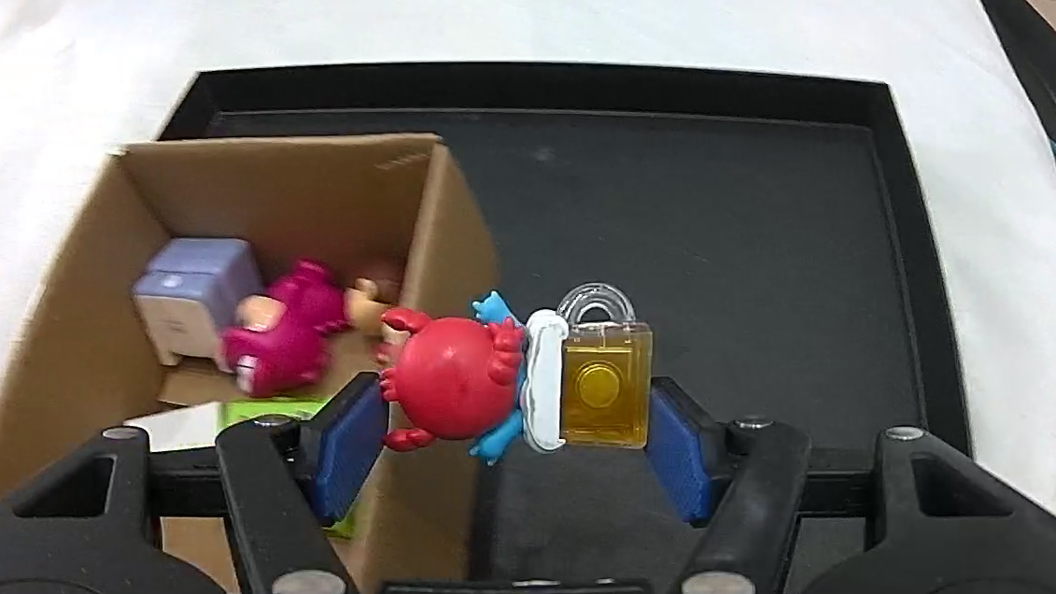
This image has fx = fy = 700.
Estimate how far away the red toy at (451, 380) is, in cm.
13.8
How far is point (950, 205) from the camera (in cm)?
32.4
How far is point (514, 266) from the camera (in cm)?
32.6
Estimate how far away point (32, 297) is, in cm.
33.8
